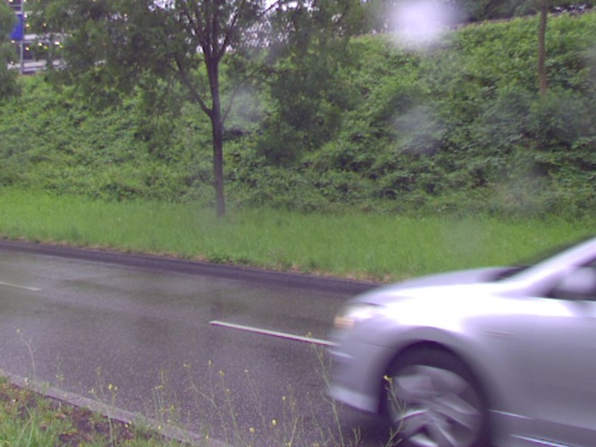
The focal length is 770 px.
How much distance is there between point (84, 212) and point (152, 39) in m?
7.39

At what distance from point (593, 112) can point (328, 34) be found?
8.20m

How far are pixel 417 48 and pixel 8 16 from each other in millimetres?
14194

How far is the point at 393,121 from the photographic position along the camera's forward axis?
880 inches

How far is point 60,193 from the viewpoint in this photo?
23842 millimetres

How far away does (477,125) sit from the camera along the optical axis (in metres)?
21.3

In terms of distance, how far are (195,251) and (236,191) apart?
363 inches

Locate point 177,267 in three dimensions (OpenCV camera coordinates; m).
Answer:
(-1.98, 0.69, 12.47)

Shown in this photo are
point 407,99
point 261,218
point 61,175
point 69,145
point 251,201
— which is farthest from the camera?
point 69,145

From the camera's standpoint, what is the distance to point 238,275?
11654 mm

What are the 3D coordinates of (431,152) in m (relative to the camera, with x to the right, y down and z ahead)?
(3.48, -1.83, 20.64)

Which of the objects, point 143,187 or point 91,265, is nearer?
point 91,265

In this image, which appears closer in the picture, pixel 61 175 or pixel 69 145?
pixel 61 175

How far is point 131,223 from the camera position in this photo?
1671 centimetres

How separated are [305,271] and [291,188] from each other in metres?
10.1

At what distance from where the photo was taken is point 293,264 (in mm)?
11742

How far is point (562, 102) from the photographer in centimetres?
1893

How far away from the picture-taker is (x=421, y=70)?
2516 cm

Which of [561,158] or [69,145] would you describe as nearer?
[561,158]

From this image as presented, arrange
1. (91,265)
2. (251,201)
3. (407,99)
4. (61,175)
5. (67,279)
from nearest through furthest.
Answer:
(91,265), (67,279), (251,201), (407,99), (61,175)

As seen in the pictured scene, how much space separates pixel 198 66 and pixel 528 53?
10644 mm

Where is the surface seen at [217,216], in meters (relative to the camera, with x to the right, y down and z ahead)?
(-1.89, -0.14, 17.70)

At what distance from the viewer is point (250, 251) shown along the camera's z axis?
1266cm
